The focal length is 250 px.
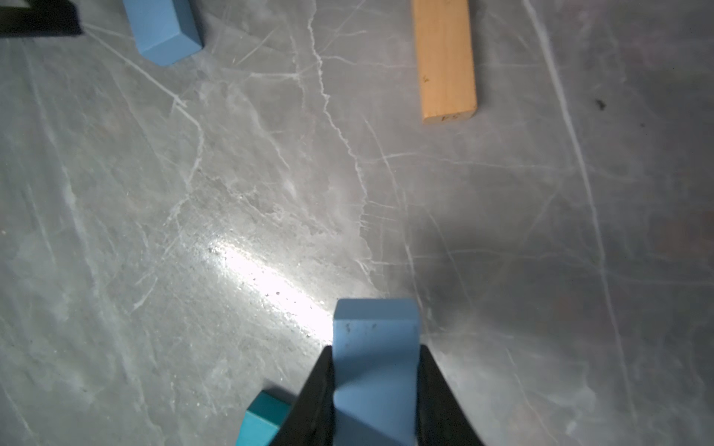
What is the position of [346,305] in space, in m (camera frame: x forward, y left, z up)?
(0.086, 0.004, -0.027)

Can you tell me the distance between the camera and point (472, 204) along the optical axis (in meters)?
0.132

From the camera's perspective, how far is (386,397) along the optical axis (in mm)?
79

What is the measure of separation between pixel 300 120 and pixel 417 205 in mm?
80

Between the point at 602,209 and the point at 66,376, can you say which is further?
the point at 66,376

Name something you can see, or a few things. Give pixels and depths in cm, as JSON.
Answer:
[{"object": "light blue block", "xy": [374, 324], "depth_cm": 7.7}, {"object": "teal block", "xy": [263, 420], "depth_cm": 14.2}]

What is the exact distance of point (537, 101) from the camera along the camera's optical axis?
126 mm

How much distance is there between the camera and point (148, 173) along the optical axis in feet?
0.520

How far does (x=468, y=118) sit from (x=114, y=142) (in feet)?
0.710

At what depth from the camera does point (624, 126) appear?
121mm

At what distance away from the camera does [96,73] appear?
6.30 inches

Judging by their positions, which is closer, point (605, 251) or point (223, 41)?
point (605, 251)

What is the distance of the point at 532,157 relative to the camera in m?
0.127

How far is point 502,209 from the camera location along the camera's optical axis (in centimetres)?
13.0

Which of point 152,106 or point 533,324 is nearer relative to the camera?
point 533,324

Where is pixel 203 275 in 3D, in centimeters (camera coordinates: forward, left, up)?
(15.7, 9.8, -3.2)

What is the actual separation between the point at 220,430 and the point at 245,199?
139 millimetres

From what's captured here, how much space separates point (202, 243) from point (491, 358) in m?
0.179
